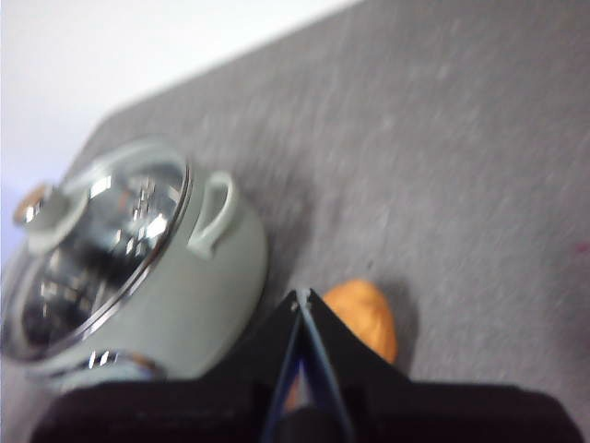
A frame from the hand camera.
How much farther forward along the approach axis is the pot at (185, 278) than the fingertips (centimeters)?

About 17.2 cm

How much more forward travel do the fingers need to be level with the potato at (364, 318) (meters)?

About 0.131 m

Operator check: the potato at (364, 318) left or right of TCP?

Right

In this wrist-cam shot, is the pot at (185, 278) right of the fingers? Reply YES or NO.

NO

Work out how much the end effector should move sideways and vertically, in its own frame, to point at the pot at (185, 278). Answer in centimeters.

9.1 cm left, 8.8 cm down

